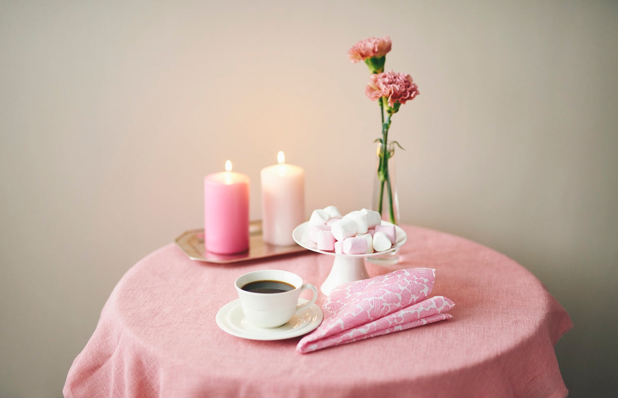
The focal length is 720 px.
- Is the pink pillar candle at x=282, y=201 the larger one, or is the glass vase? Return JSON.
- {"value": "glass vase"}
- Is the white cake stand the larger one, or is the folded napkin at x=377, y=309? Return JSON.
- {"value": "folded napkin"}
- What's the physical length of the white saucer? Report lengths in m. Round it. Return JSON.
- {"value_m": 0.12}
